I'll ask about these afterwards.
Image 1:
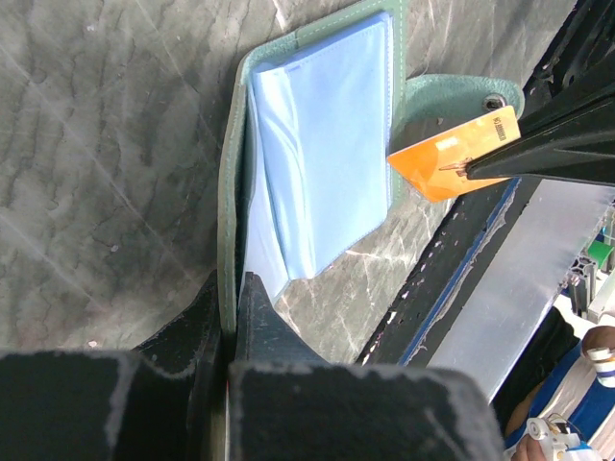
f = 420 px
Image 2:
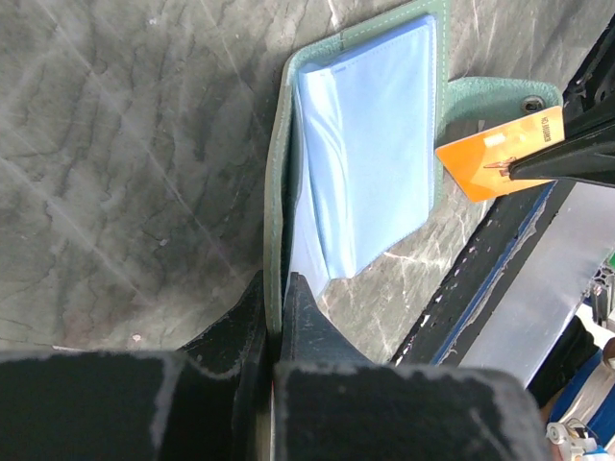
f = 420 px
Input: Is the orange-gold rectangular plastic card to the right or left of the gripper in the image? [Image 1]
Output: right
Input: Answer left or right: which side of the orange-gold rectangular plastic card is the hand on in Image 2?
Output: left
